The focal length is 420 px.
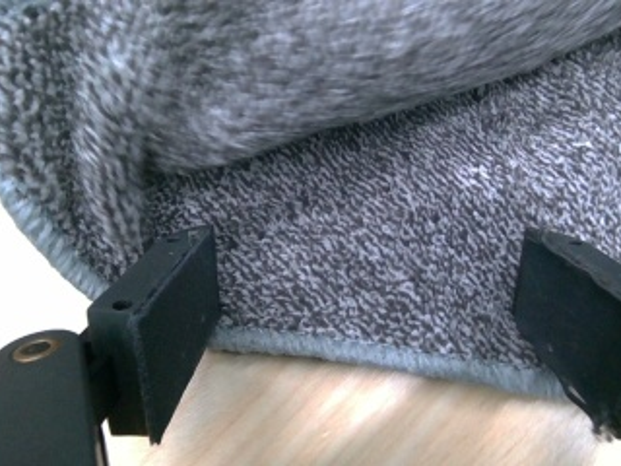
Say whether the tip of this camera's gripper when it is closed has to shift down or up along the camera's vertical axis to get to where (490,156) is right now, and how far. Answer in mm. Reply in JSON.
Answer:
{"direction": "up", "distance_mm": 26}

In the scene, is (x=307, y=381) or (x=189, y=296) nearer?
(x=189, y=296)

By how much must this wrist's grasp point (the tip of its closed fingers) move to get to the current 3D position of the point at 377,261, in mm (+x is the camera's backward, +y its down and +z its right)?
(20, -1, -1)

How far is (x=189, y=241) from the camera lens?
0.277ft

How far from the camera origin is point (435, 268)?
9.2 cm

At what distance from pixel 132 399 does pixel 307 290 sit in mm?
40

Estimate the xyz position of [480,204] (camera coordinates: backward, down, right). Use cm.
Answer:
(-9.5, -0.6, 3.9)

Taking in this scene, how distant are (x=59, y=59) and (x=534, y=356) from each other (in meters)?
0.114

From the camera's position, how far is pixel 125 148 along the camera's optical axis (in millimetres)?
90

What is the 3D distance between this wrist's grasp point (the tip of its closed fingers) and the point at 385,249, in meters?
0.019

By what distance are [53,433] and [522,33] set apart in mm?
110

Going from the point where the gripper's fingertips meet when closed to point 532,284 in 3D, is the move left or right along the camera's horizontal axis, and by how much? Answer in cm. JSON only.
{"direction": "right", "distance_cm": 3.0}

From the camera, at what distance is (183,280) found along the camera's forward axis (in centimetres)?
7.6

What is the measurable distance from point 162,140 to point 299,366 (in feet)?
0.189

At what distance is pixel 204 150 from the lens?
0.305ft

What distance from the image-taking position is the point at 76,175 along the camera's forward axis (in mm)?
92

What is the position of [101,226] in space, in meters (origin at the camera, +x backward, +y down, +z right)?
(-0.092, -0.001, -0.045)

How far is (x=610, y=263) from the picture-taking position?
0.071 m

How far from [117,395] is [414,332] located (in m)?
0.056

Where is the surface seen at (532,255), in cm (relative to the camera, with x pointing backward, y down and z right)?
(-8.3, 0.5, 4.5)

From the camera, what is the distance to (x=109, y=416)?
2.59 inches

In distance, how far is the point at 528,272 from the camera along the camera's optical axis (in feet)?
0.276

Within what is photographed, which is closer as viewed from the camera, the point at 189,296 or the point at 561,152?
the point at 189,296

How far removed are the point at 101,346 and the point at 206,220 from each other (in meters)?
0.041
